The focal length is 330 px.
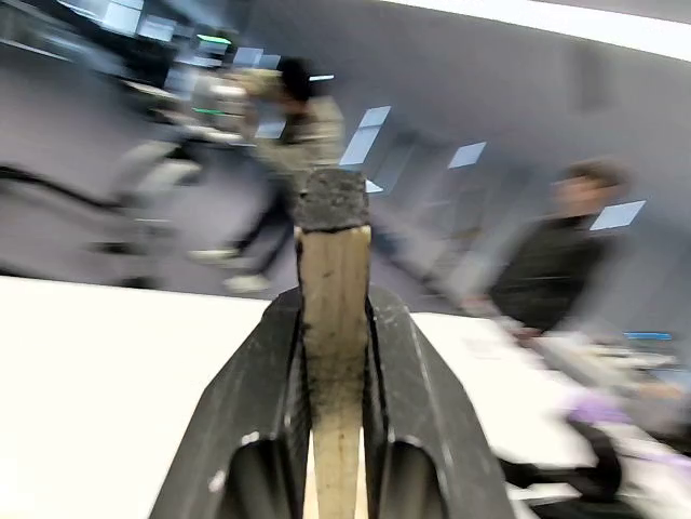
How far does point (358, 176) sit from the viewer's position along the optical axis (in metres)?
0.076

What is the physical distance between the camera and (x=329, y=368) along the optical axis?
70mm

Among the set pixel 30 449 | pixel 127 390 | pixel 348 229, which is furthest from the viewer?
pixel 127 390

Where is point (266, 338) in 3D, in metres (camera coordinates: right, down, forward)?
(-0.017, 0.013, 0.069)

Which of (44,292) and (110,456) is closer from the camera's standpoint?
(110,456)

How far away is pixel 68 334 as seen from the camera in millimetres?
333

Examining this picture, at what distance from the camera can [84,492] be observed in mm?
233

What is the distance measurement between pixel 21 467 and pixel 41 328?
14.9 centimetres

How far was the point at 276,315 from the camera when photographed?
0.074 meters

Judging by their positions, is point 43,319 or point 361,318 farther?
point 43,319

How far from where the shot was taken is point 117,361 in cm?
33.8

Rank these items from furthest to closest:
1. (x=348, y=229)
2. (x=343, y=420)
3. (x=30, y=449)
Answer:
(x=30, y=449)
(x=343, y=420)
(x=348, y=229)

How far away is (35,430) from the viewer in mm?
247

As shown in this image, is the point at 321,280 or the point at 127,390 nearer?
the point at 321,280

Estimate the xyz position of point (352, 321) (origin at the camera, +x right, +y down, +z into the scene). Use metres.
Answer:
(0.001, 0.009, 0.066)

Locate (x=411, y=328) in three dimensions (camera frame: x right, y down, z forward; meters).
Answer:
(0.014, 0.011, 0.072)

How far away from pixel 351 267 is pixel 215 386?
3.4 centimetres

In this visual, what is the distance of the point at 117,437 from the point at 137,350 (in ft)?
0.352

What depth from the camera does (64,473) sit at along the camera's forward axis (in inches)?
9.29

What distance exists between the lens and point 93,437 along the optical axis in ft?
0.878

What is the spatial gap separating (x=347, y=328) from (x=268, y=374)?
1.7 cm

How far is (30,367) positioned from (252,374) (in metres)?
0.349

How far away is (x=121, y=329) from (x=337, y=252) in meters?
0.412
